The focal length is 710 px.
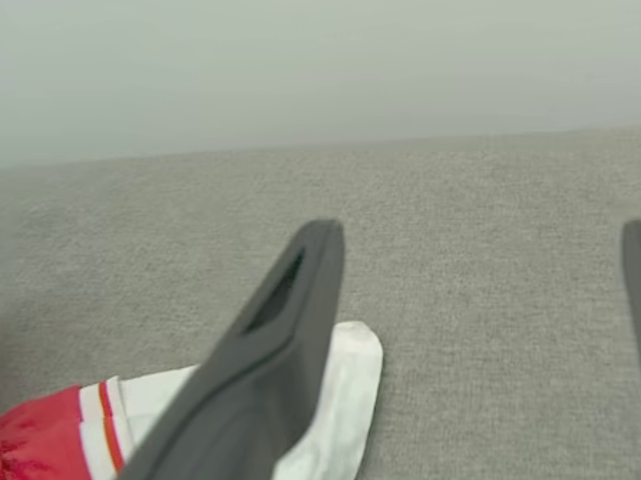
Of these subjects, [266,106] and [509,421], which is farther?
[266,106]

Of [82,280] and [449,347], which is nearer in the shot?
[449,347]

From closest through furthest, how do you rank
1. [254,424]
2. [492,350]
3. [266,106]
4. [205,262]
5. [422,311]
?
1. [254,424]
2. [492,350]
3. [422,311]
4. [205,262]
5. [266,106]

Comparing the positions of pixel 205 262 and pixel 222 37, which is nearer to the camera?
pixel 205 262

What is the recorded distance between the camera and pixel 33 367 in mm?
381

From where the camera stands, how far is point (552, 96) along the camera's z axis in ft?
2.011

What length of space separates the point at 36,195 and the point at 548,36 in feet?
1.389

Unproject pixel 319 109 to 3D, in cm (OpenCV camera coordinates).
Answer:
(-0.1, -12.7, 69.2)

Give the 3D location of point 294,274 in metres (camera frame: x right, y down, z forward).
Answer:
(-0.003, 0.005, 0.100)

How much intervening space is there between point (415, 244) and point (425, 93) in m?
0.304

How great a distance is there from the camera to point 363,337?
32.1cm

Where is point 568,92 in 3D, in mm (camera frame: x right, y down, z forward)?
(223, -135, 605)

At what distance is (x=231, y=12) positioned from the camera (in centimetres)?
65.7

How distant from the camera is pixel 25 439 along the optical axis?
29.2 centimetres

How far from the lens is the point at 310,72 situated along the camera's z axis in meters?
0.671

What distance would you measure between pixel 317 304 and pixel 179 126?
0.681 metres

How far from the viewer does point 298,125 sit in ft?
2.325

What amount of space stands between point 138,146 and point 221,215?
0.357m

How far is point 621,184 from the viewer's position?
0.386 meters

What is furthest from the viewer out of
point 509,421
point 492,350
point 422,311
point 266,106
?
point 266,106

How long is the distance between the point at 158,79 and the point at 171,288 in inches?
14.83

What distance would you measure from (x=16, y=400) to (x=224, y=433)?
315 mm

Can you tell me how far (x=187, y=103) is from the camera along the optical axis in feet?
2.401
